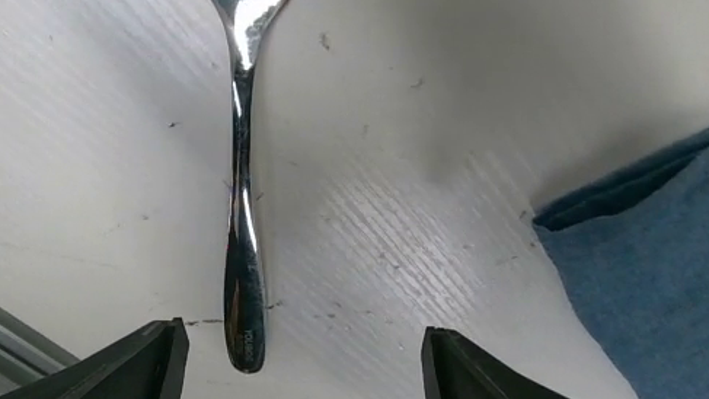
Which way is the cloth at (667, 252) from the gripper, left or right? Right
What is the depth value of the cloth? Roughly 0.167 m
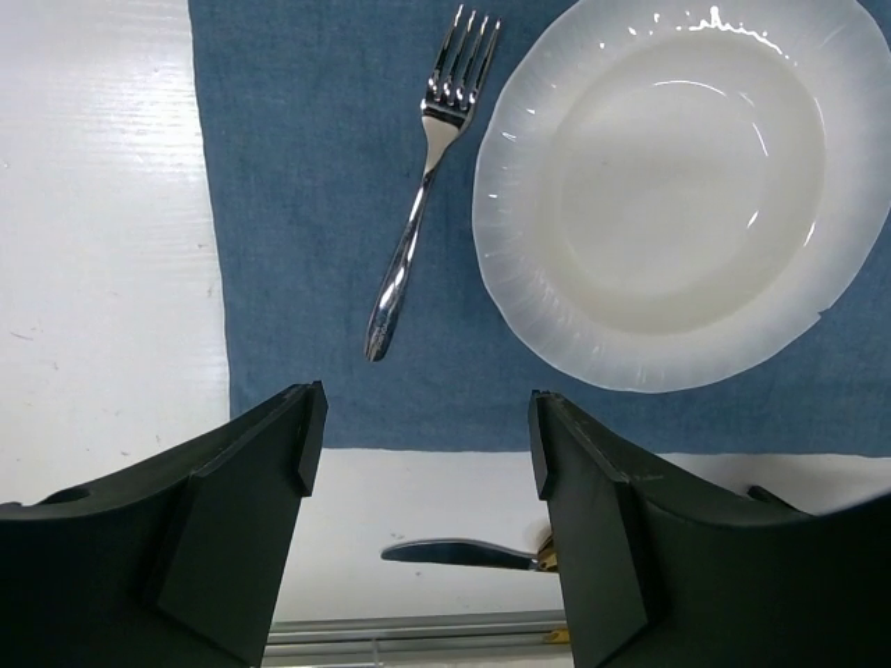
Which way is the cloth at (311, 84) from the gripper, left or right? Left
What is the depth value of the silver fork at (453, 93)? Roughly 0.268 m
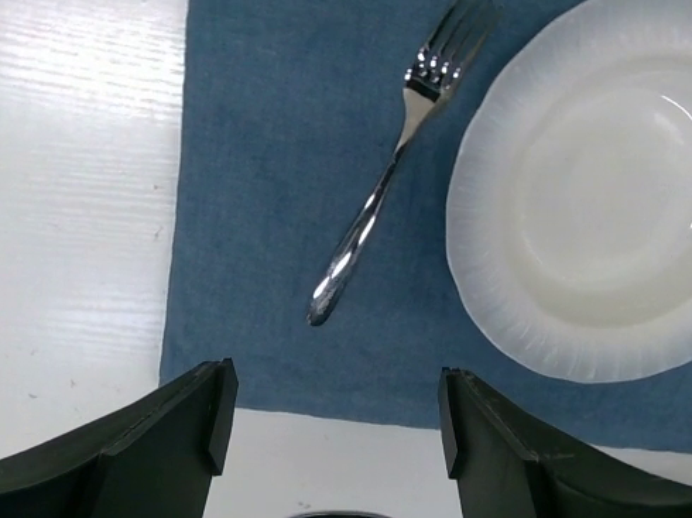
Which way is the silver fork at (442, 62) from the gripper, left or right? Right
What is the depth value of the placemat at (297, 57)? Roughly 0.267 m
